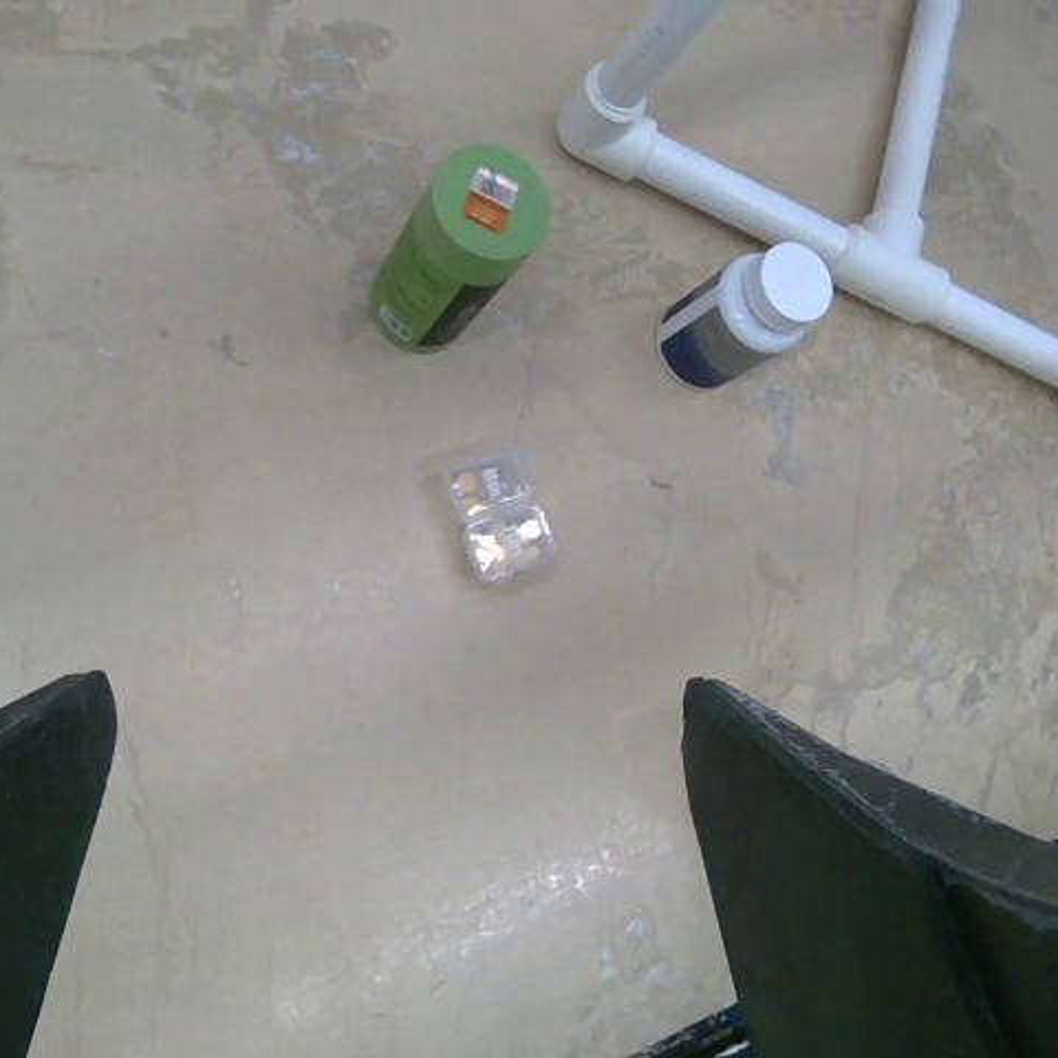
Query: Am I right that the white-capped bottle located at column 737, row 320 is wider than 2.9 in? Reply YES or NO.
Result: NO.
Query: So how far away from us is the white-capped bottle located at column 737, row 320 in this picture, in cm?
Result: It's 44.9 cm away.
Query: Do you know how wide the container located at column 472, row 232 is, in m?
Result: I'd say 0.046 m.
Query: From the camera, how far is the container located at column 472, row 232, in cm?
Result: About 36.8 cm from the camera.
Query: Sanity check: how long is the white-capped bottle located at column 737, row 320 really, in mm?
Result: It's about 90 mm long.
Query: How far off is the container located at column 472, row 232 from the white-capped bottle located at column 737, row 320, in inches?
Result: 6.0 in
